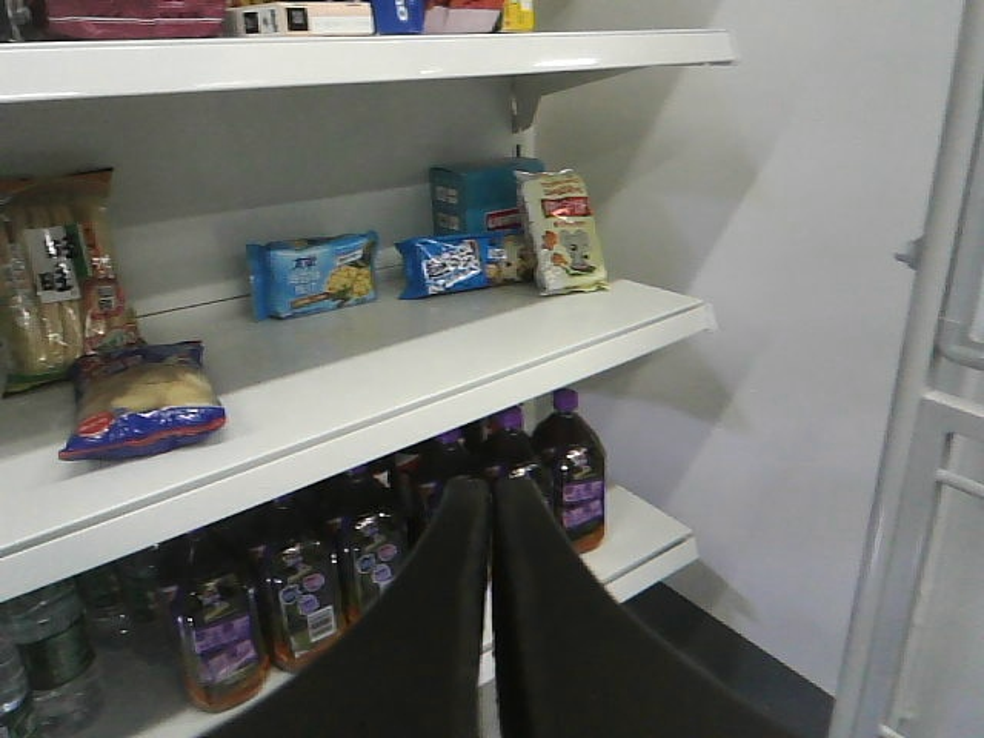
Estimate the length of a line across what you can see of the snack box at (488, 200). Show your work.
Physical span ~ 9.0 cm
Opposite edges: (485, 161), (491, 229)
Span in pixels = sqrt((491 - 485)**2 + (229 - 161)**2) = 68 px
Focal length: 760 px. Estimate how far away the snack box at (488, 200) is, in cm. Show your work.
Depth = focal length * physical span / span in pixels = 760 * 9.0 / 68 = 100.6 cm
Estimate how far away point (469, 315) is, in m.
0.89
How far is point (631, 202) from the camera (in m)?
1.21
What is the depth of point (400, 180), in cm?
104.0
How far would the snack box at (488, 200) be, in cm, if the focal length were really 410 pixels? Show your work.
Depth = focal length * physical span / span in pixels = 410 * 9.0 / 68 = 54.3 cm
